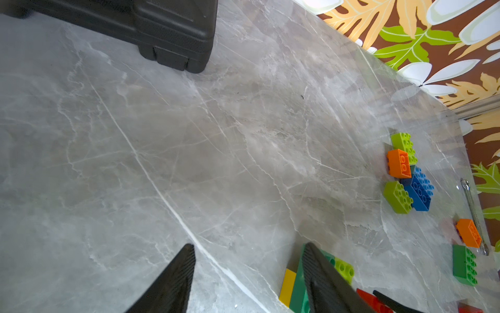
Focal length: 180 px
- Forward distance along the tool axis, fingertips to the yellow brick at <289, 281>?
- 57 millimetres
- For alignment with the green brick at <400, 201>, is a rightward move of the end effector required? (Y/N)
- Y
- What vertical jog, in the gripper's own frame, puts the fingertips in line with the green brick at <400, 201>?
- 123 millimetres down
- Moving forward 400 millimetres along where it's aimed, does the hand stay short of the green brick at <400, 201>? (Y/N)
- N
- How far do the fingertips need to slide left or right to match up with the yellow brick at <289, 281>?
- 47 millimetres right
